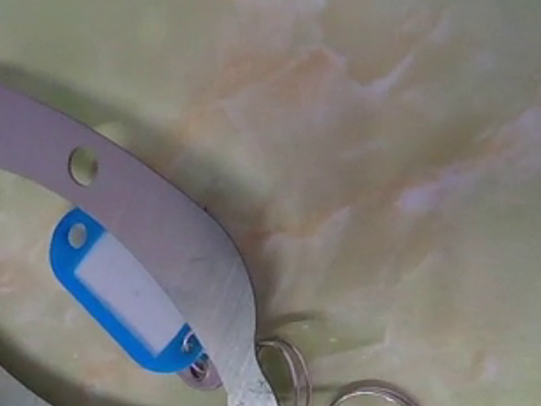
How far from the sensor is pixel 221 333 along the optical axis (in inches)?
5.94

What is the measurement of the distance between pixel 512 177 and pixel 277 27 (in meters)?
0.057

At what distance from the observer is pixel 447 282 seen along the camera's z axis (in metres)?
0.135

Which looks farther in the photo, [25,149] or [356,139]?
[25,149]

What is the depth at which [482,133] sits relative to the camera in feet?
0.424

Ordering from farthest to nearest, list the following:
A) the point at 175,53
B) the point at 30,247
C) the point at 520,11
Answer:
the point at 30,247, the point at 175,53, the point at 520,11

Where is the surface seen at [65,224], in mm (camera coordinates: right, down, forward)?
(-50, 5, 168)

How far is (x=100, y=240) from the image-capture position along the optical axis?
16.3 cm

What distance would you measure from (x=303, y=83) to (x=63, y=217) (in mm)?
69

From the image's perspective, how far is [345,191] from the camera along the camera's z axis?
14.2 centimetres

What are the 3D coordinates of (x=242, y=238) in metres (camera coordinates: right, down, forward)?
(-0.006, 0.008, 0.153)

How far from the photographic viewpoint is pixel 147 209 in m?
0.155

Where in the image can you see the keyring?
[189, 231]

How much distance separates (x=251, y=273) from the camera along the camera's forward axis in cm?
15.3

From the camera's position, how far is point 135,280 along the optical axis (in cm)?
16.0

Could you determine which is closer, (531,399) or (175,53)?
(531,399)

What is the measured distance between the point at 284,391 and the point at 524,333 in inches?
2.11

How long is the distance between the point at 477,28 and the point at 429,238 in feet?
0.136
